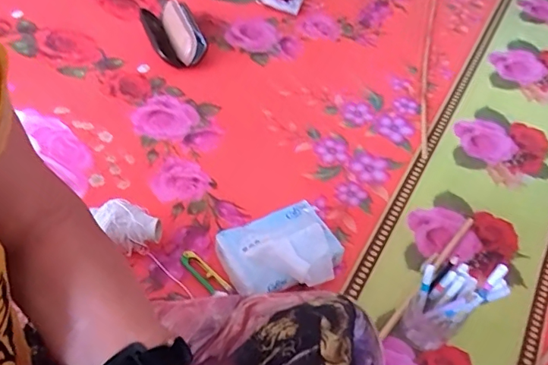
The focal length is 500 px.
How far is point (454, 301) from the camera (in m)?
0.527
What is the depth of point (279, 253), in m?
0.615
